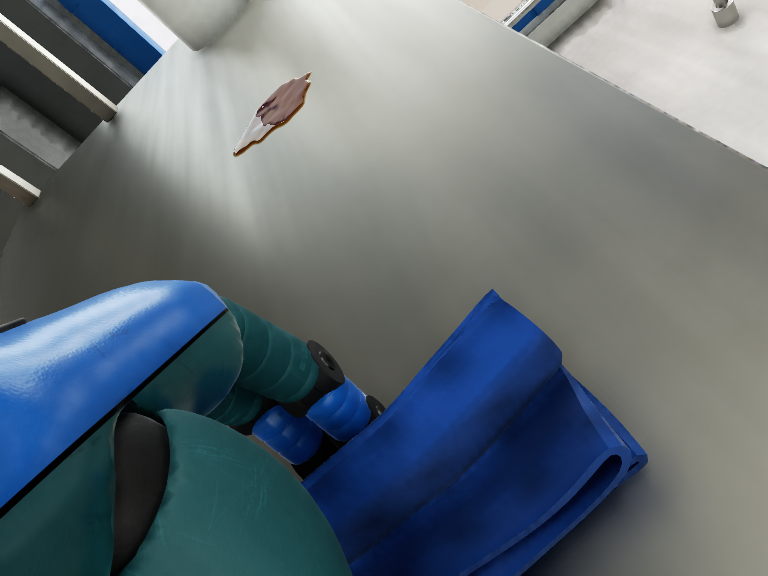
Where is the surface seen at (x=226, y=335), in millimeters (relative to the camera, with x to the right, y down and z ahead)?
(-31, 9, 120)

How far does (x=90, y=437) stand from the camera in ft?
0.236

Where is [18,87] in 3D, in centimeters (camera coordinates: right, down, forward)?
(-90.3, -49.5, 152.4)

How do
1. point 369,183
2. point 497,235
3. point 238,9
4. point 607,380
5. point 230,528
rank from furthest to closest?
point 238,9
point 369,183
point 497,235
point 607,380
point 230,528

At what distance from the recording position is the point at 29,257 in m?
0.760

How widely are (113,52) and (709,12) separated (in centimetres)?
152.7

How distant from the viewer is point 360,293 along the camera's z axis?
0.866 ft

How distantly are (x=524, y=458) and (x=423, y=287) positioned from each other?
0.096 meters

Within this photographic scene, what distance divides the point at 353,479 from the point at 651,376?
0.266ft

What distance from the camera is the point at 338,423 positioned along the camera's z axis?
17.3cm

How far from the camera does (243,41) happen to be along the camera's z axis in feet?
2.140

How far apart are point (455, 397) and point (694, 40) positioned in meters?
1.679

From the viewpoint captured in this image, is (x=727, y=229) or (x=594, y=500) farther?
(x=727, y=229)

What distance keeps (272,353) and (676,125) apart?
5.89 inches

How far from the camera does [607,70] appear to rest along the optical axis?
166.8 cm

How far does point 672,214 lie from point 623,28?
179.0 centimetres

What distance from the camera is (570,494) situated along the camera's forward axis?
0.463 ft

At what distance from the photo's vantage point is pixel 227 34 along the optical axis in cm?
72.3

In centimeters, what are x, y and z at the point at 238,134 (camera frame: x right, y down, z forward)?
(-11.6, -12.2, 49.1)

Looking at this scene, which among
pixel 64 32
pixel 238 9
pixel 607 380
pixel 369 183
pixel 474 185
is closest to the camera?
pixel 607 380

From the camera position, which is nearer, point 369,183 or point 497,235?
point 497,235

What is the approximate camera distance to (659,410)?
15.4 cm

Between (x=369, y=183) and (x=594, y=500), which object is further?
(x=369, y=183)
